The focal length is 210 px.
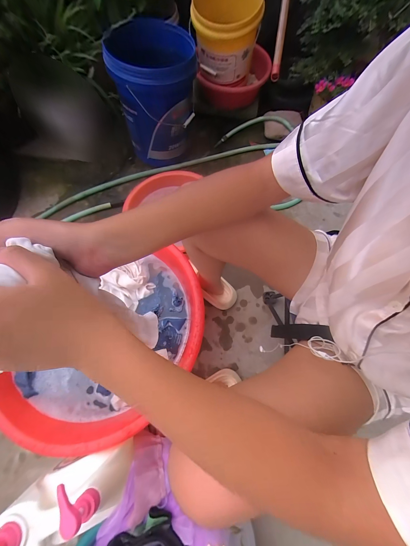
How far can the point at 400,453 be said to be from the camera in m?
0.138

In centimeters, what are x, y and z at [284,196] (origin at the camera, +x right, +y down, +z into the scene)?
(10.9, -10.6, 28.6)

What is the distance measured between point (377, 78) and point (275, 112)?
3.443 feet

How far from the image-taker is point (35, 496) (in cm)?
39.7

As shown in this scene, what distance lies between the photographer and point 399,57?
6.39 inches

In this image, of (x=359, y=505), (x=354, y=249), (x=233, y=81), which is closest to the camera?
(x=359, y=505)

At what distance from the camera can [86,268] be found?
0.680 ft

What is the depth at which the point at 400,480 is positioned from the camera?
0.422ft

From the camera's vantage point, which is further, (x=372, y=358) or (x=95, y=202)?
(x=95, y=202)

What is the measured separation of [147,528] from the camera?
1.292 feet

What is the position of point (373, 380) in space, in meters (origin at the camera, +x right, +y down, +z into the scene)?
(0.242, 0.154, 0.299)

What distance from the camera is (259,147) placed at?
0.993m

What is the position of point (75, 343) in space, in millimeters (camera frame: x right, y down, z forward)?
(-95, 52, 153)

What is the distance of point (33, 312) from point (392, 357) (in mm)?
411

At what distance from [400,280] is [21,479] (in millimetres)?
992

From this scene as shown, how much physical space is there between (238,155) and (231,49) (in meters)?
0.351

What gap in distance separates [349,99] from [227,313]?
611 millimetres

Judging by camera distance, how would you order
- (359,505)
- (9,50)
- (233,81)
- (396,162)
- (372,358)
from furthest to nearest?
(233,81), (9,50), (372,358), (396,162), (359,505)

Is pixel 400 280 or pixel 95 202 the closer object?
pixel 400 280

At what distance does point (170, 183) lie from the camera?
2.797 ft

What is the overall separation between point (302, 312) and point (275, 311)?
0.280 metres

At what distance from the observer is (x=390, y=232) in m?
0.212

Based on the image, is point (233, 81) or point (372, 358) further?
point (233, 81)
